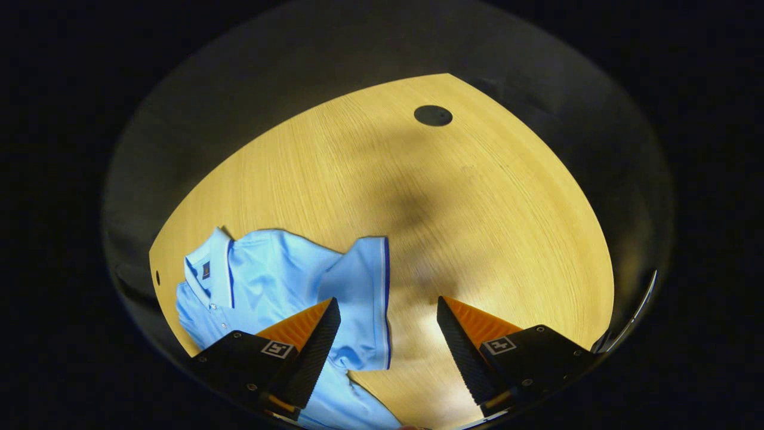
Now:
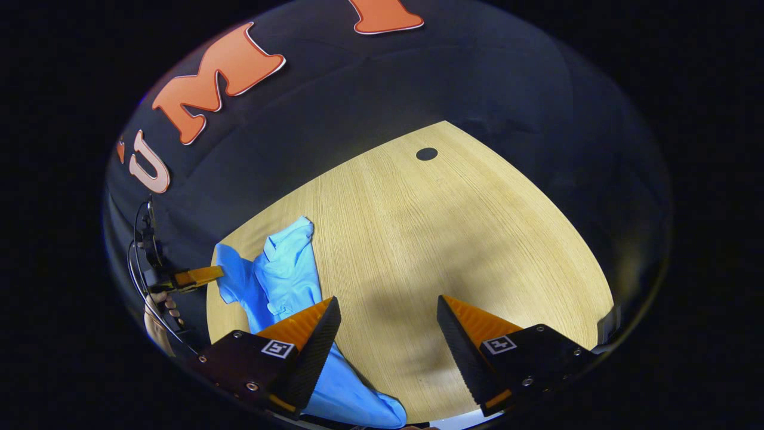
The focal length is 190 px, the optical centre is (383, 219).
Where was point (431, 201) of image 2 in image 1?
[459, 217]
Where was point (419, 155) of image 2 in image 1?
[419, 116]
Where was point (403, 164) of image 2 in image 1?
[392, 128]
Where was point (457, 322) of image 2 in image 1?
on the gripper
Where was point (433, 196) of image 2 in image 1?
[463, 206]
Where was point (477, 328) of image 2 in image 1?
on the gripper
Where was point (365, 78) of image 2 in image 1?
out of view
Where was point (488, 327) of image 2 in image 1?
on the gripper
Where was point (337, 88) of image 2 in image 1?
out of view
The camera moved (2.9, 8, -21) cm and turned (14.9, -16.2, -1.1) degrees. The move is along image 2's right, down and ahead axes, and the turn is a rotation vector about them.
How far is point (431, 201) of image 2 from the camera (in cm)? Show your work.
In image 1: (459, 217)
Lens distortion: small
With the camera's turn undone = (459, 217) rotated by (-14.9, 16.2, 1.1) degrees = (536, 275)
Disparity in x = 536 - 431 = 105 px
Pixels from centre = 536 - 383 = 153 px
Depth = (focal length * move right - pixels from centre * move ahead) / disparity = (190 * 2.9 - 153 * (-21)) / 105 = (551 - (-3213)) / 105 = 3764 / 105 = 35.8 cm
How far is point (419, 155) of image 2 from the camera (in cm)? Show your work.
In image 1: (419, 116)
Lens distortion: too large to triangulate
Estimated depth ~ 44.4 cm
